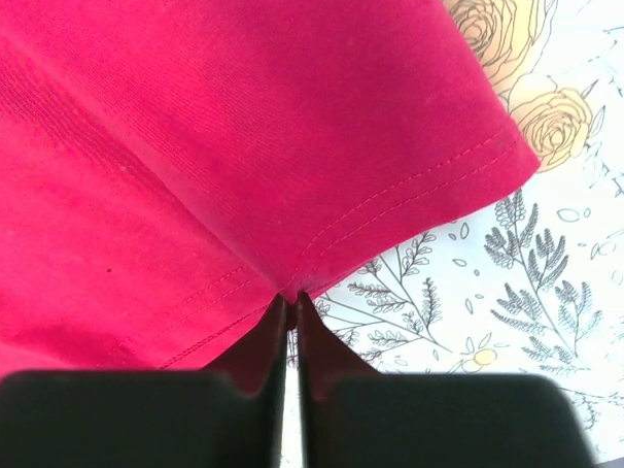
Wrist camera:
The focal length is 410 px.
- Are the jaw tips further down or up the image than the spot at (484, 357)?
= up
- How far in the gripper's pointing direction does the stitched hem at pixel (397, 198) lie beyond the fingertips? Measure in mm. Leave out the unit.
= 19
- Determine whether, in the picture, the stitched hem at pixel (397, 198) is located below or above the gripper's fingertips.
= above
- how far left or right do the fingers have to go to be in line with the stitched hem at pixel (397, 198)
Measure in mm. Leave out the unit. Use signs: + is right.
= 36
